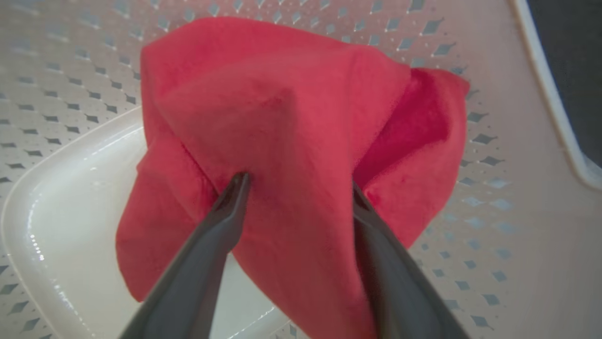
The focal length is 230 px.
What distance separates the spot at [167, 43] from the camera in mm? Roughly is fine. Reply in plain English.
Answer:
107 millimetres or so.
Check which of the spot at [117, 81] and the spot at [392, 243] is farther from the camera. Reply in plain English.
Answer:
Looks like the spot at [117, 81].
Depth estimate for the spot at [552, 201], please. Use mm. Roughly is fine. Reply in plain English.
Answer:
I'd say 98 millimetres.
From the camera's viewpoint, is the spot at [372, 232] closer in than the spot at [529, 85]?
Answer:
yep
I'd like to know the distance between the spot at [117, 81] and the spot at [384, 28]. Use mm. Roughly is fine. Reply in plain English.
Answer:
Around 143 millimetres, point to point.
